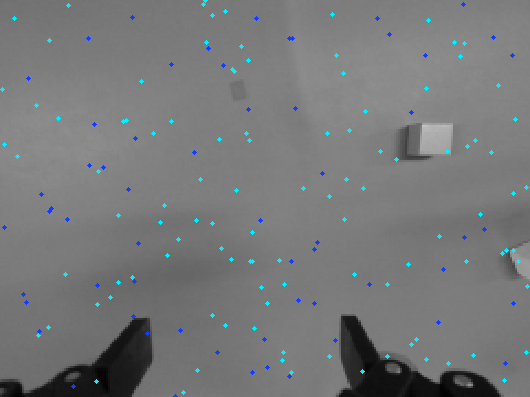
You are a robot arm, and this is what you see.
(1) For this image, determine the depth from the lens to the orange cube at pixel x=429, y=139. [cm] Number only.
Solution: 48.6
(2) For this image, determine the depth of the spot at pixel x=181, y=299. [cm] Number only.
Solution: 58.5
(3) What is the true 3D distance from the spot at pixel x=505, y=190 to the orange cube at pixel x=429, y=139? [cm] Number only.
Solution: 18.5
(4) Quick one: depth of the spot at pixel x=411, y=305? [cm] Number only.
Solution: 58.1
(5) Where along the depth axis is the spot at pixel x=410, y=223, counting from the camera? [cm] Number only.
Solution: 55.6
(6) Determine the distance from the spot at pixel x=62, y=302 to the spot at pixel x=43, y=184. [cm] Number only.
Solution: 22.1
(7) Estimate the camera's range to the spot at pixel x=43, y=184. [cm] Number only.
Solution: 55.3
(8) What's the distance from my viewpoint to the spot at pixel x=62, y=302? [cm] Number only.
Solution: 59.0
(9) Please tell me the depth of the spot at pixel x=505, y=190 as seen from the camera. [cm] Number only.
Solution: 54.3
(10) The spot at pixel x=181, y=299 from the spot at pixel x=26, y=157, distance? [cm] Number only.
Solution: 36.5
